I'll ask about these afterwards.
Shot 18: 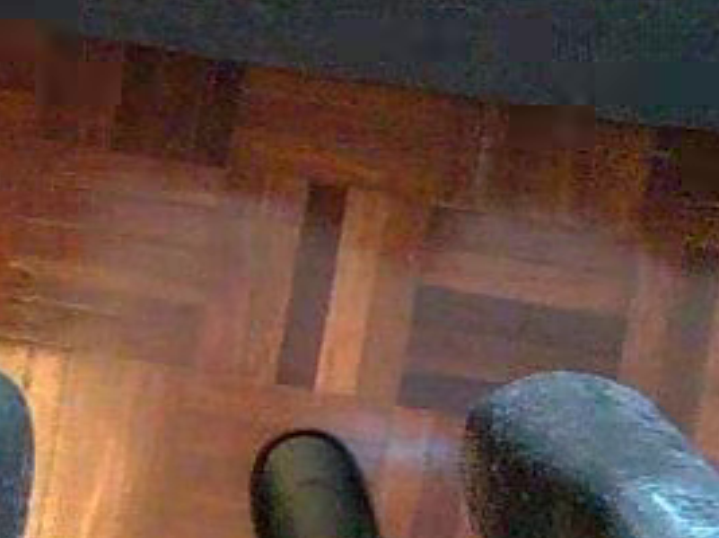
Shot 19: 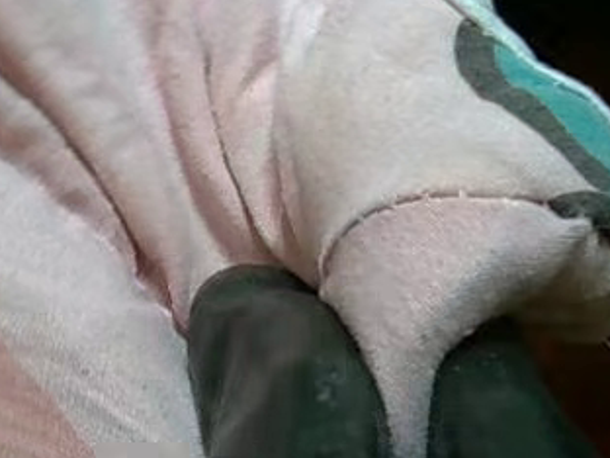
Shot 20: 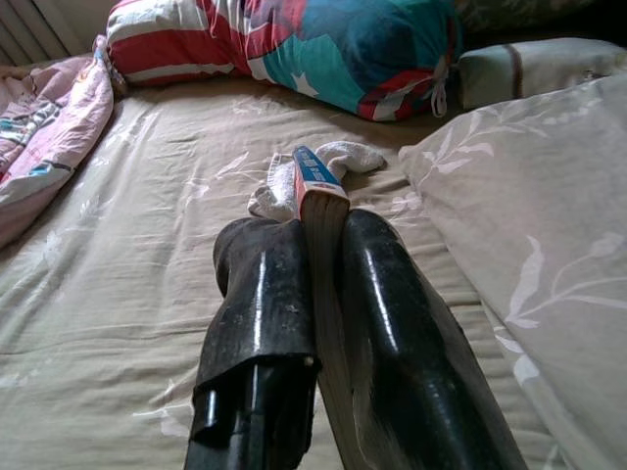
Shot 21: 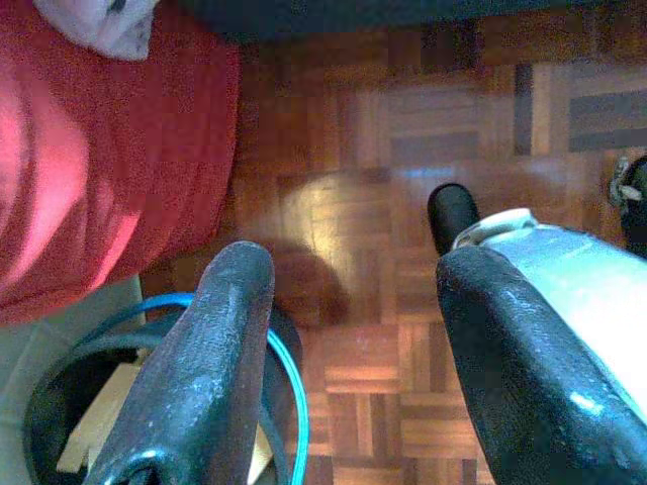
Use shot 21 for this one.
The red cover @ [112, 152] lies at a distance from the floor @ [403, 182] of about 41.1 centimeters.
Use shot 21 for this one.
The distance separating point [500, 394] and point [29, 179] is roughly 35.0 centimeters.
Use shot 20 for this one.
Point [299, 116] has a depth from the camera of 75.6 centimeters.
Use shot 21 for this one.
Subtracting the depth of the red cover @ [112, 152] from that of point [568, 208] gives 22.9 centimeters.
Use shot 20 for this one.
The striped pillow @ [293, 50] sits 69.1 centimeters from the camera.
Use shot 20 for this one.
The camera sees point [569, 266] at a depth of 31.8 centimeters.
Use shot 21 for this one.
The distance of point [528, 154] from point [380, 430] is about 52.4 centimeters.
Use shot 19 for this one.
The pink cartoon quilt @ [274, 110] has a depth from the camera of 10.3 centimeters.
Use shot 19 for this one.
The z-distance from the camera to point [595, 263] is 6.9 centimeters.
